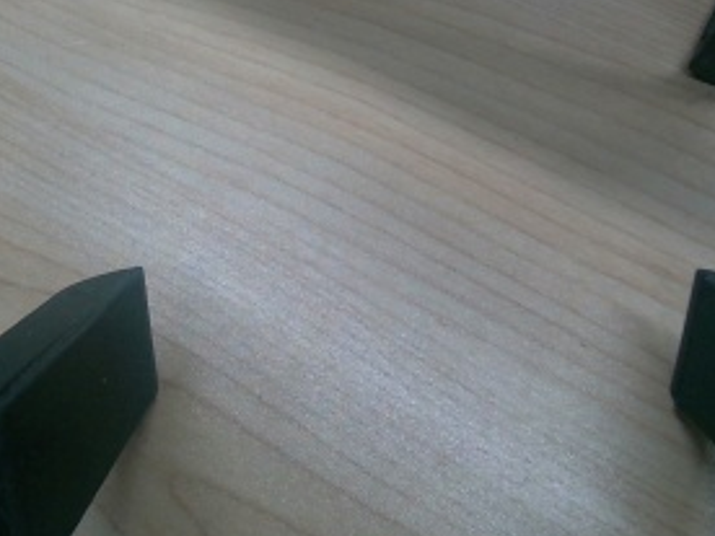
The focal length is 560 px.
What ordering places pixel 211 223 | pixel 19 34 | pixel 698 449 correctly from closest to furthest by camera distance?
pixel 698 449
pixel 211 223
pixel 19 34

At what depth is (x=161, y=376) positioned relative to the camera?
11.1cm

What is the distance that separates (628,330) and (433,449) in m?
0.048

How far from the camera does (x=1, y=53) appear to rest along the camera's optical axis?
0.493 feet

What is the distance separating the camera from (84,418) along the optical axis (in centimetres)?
7.1

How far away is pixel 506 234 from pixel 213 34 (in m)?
0.097

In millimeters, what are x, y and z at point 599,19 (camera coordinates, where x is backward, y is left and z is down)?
(-157, -69, -71)

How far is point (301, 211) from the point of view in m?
0.128

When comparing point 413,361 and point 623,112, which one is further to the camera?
point 623,112

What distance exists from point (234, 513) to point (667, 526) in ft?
0.249

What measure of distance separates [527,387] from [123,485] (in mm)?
77

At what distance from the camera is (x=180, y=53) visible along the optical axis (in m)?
0.150

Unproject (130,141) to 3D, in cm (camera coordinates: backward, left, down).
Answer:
(-13.7, 5.5, -3.1)

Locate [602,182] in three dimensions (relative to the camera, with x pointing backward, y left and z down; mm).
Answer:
(-132, -58, -20)

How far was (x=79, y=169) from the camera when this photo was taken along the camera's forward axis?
133 mm

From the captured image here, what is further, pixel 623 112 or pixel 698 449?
pixel 623 112

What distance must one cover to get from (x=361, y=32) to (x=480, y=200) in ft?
0.204

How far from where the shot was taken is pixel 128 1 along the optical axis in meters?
0.160

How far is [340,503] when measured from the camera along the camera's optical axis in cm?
10.0

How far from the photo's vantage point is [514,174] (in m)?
0.133

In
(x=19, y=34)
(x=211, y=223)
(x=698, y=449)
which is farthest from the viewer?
(x=19, y=34)

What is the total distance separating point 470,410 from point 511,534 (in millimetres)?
22

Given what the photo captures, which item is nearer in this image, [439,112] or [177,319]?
[177,319]
